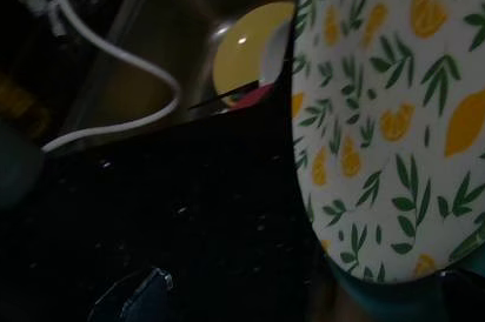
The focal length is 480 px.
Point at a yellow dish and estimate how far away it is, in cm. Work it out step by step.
Pixel: (245, 41)
Opposite edges: (221, 93), (270, 4)
Size in pixels = √((270 - 221)² + (93 - 4)²) = 102 px
Real size ≈ 19.1 cm
Distance = focal length · real size / size in pixels = 480 · 19.1 / 102 = 89.9 cm
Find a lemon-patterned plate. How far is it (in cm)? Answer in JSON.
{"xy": [457, 61], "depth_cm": 13.5}
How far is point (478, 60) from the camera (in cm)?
12.5
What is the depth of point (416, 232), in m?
0.141
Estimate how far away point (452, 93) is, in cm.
13.5
